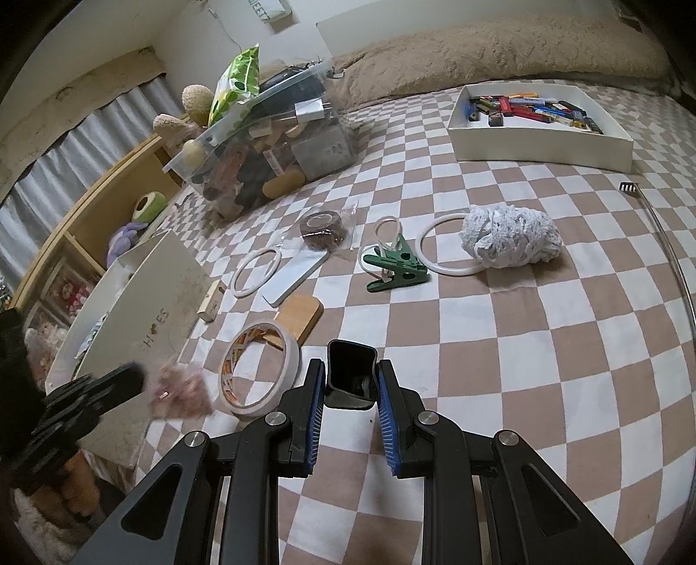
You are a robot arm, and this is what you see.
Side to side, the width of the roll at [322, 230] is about 45 mm.
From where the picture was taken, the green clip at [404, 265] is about 208 mm away.
